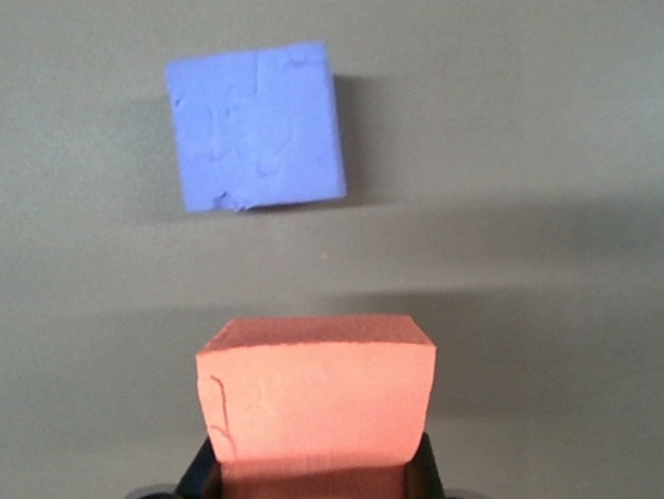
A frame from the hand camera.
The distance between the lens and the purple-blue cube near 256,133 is 8.5 in.
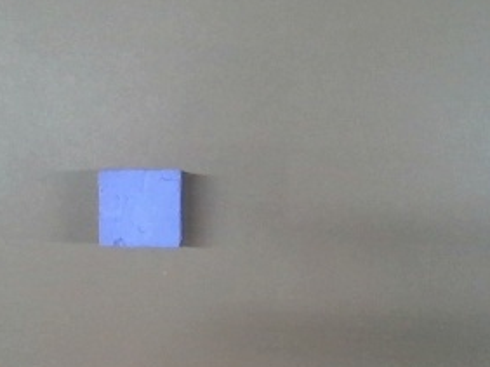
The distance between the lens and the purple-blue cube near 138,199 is 20.1 in.
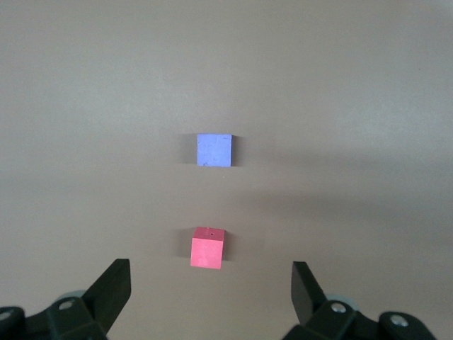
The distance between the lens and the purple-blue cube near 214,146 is 19.6 in.
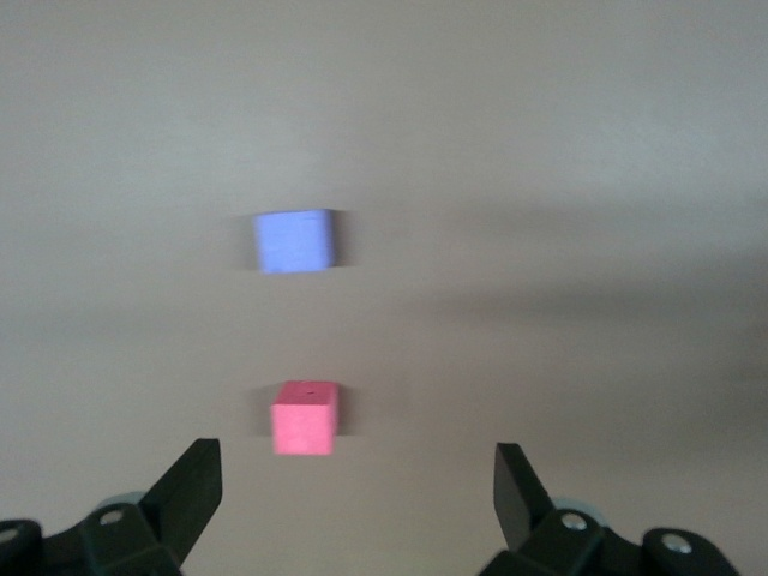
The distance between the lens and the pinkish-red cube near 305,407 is 19.4 in.
